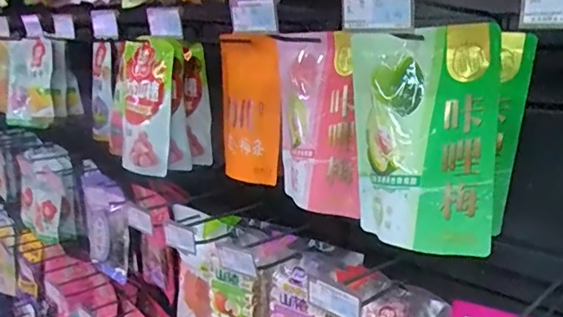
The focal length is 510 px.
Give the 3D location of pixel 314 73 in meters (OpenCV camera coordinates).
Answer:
(0.045, -0.117, 0.701)

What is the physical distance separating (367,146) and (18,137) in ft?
4.296

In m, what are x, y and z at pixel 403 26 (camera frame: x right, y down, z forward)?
(0.114, -0.123, 0.473)

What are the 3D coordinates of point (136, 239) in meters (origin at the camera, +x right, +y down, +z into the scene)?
(-0.347, 0.194, 1.217)

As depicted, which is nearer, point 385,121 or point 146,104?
point 385,121

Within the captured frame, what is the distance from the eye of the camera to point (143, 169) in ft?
2.944

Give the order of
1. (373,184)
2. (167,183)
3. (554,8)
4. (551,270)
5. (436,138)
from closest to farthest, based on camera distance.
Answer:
(554,8), (436,138), (373,184), (551,270), (167,183)

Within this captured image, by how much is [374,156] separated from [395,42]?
134 mm

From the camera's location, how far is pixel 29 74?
1358 millimetres

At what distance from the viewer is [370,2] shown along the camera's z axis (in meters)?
0.485

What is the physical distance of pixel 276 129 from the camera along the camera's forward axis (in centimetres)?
83.5

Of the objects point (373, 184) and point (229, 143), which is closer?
point (373, 184)

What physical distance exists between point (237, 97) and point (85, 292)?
0.759 metres

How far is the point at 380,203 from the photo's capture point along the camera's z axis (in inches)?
23.95

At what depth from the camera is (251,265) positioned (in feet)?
2.294

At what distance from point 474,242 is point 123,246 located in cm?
84.4

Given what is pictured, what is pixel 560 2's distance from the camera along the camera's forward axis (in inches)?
14.85

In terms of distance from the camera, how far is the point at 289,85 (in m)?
0.753

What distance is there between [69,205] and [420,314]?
3.246 feet

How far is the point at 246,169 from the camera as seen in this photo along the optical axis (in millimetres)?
864

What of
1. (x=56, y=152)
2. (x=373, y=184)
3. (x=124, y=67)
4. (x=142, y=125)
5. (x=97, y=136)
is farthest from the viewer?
(x=56, y=152)

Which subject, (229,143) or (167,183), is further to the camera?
(167,183)

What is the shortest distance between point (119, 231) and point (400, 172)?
32.72 inches
